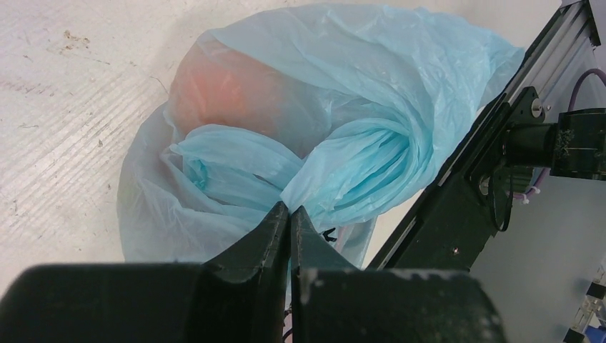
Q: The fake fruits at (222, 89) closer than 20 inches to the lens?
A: yes
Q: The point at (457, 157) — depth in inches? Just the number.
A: 16.9
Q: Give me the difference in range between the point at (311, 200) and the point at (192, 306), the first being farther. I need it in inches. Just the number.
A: 4.3
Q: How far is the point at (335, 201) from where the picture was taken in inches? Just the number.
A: 6.0
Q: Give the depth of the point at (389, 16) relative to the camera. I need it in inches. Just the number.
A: 6.0
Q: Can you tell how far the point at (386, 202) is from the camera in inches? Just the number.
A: 6.1
